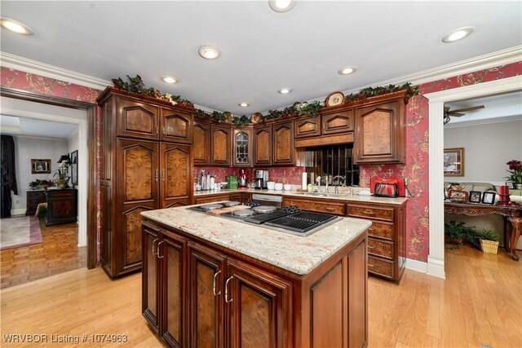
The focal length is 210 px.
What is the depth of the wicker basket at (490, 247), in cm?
327.3
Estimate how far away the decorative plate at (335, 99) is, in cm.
316.0
